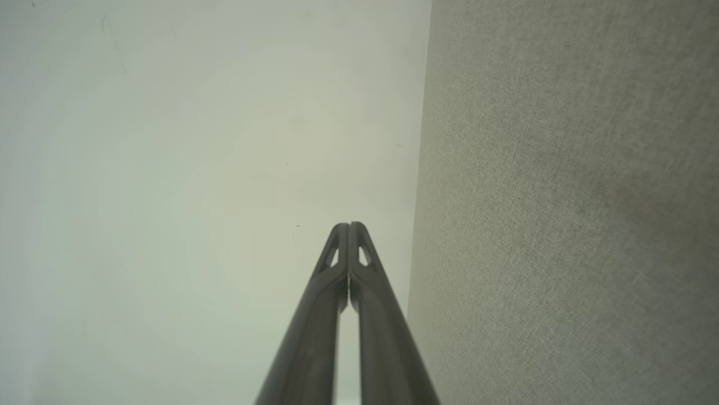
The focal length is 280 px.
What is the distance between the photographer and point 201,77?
33.8 cm

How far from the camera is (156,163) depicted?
1.233 feet

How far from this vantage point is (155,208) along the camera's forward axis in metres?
0.407

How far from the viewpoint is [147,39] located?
327 mm

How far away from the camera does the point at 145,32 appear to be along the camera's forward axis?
327 millimetres

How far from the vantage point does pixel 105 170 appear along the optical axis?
368 millimetres

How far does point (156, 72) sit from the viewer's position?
33.3 centimetres

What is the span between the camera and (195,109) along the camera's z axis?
0.346m
